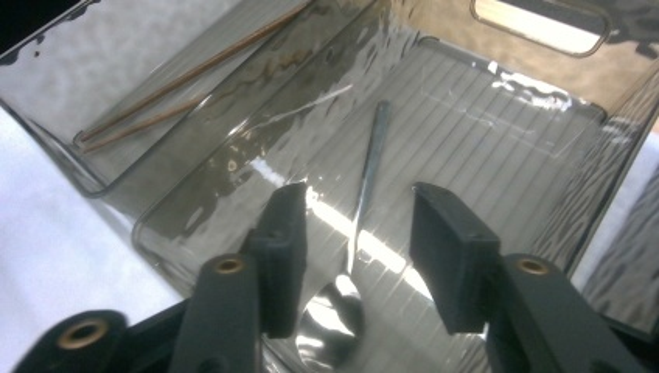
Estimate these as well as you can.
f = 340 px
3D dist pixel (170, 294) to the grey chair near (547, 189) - grey chair not found
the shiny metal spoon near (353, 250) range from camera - 21.1 centimetres
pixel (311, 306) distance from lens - 19.3 centimetres
